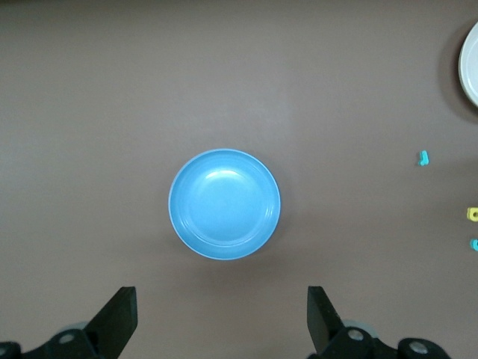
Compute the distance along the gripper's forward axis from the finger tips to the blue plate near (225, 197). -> The blue plate near (225, 197) is 36.7cm ahead.
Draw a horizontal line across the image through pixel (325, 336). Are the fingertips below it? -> No.
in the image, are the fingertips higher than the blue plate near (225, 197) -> No.
